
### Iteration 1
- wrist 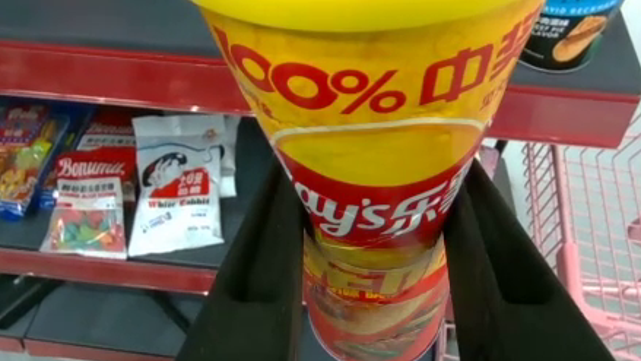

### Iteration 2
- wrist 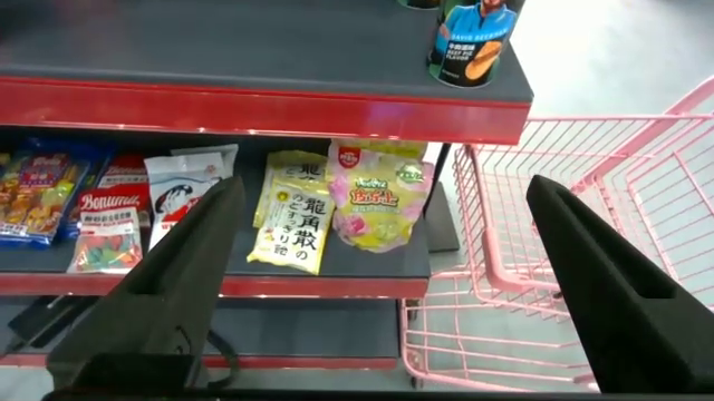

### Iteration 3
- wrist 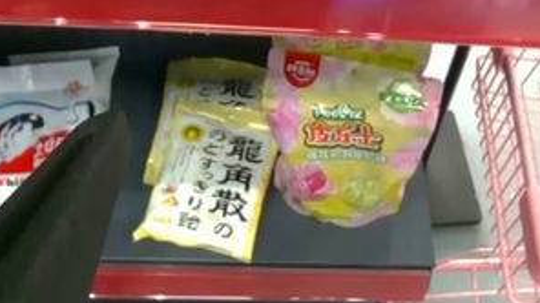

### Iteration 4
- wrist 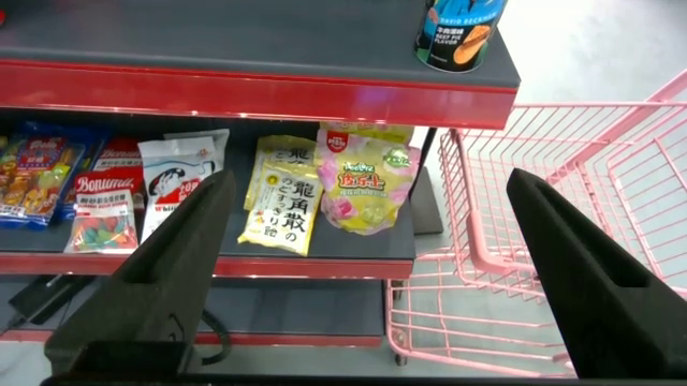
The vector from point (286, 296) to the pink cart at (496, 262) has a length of 70.4 centimeters.
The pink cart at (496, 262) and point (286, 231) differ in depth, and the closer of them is the pink cart at (496, 262).
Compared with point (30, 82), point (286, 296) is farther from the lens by 71.5 centimeters.
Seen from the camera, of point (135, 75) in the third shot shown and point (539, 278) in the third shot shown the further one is point (135, 75) in the third shot shown.
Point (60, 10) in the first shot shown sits 35.7 centimeters from the camera.
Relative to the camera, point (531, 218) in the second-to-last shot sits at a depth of 46.2 centimeters.
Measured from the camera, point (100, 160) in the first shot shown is 74.2 centimeters away.
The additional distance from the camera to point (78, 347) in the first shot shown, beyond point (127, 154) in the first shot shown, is 29.1 centimeters.
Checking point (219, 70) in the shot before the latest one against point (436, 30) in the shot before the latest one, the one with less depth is point (436, 30) in the shot before the latest one.
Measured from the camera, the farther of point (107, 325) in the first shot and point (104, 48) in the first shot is point (107, 325) in the first shot.
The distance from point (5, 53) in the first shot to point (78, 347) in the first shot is 88.0 centimeters.
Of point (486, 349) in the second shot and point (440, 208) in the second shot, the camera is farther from point (440, 208) in the second shot.
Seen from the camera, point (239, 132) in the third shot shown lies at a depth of 72.9 centimeters.
